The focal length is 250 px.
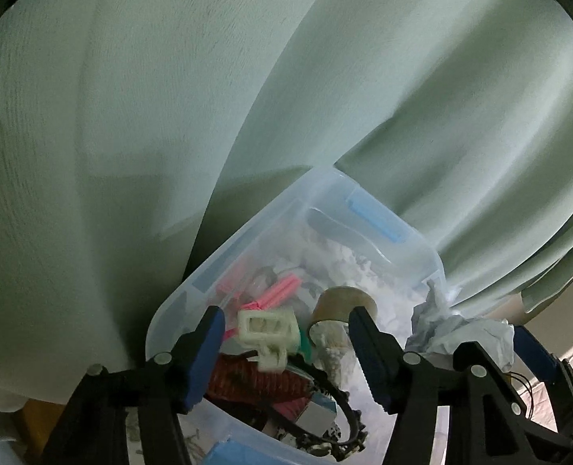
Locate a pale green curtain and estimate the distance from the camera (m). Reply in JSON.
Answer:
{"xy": [246, 93], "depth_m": 0.173}

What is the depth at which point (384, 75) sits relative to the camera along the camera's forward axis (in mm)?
246

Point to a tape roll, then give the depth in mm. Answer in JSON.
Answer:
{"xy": [344, 304], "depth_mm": 278}

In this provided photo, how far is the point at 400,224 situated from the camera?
0.985ft

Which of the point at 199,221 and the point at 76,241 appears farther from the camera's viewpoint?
the point at 199,221

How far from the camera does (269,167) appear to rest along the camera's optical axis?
33.7 cm

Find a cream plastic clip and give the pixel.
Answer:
(267,329)

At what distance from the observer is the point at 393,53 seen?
0.22 metres

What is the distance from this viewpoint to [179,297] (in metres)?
0.11

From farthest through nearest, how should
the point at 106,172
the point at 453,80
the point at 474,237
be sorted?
the point at 474,237 → the point at 453,80 → the point at 106,172

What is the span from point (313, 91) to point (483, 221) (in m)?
0.38

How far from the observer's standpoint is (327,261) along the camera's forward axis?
0.43m

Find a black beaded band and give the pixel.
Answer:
[353, 424]

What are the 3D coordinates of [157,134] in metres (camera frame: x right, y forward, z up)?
(-0.084, 0.136, 0.065)

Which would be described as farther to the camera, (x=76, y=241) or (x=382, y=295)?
(x=382, y=295)

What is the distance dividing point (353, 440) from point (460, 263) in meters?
0.39

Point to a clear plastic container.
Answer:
(246, 248)

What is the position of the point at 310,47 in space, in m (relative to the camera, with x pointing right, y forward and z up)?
(0.028, 0.224, 0.214)

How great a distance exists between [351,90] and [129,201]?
0.27 meters

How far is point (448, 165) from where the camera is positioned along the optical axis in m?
0.30

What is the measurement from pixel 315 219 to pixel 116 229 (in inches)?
9.85

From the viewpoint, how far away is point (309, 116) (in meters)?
0.29
